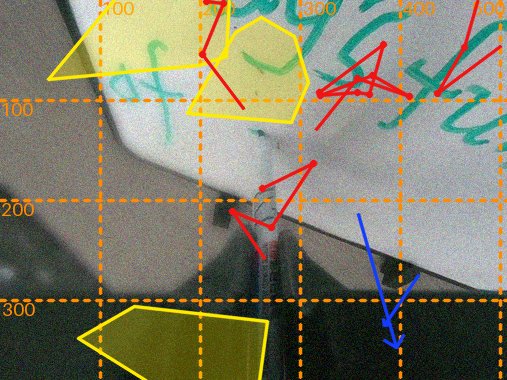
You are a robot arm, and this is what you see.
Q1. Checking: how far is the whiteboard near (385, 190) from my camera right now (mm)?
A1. 177

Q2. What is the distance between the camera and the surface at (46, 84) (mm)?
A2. 276

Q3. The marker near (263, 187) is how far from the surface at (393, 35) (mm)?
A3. 74

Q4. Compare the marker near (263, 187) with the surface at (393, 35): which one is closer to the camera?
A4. surface at (393, 35)

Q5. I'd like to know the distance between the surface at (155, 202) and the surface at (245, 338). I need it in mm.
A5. 210

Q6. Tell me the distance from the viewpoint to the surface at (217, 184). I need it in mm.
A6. 244

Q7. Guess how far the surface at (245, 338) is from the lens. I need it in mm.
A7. 96

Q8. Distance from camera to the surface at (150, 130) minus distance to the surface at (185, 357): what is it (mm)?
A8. 169

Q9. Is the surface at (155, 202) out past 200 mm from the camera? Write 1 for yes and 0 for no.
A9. 1

